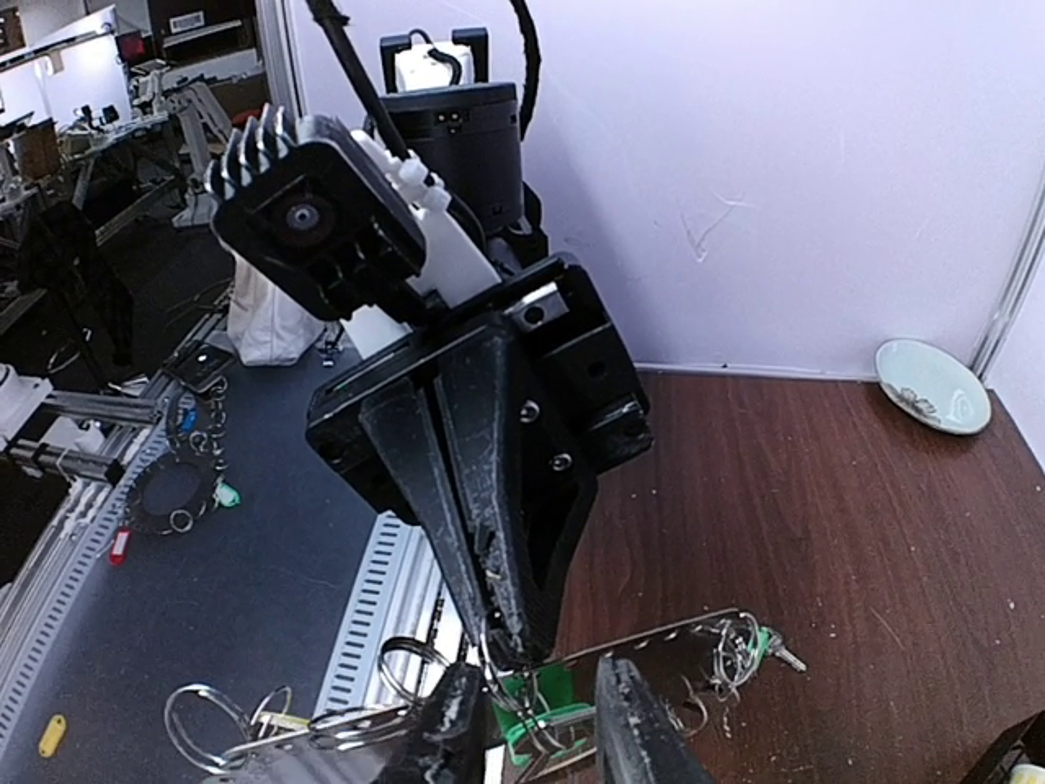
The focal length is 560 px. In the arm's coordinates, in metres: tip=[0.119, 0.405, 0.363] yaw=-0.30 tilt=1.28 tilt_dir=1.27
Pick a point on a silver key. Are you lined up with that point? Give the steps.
Silver key: at (778, 649)
Where the gripper would land, going straight down: (539, 719)
Error right in the picture ≈ 0.209 m
Error up in the picture ≈ 0.137 m
Picture right, in the arm's axes = (cos(yaw), sin(yaw)) = (cos(-0.30), sin(-0.30)) = (0.955, -0.296)
Picture up, in the arm's axes = (-sin(yaw), cos(yaw)) = (0.296, 0.955)
Move = error right * picture right + error up * picture up = 0.209 * (0.955, -0.296) + 0.137 * (0.296, 0.955) = (0.240, 0.069) m
Target = tip + move = (0.119, 0.405) + (0.240, 0.069) = (0.359, 0.474) m
Length of the move = sqrt(0.240^2 + 0.069^2) = 0.250 m
Lined up (within 0.02 m)? 0.250 >= 0.02, so no
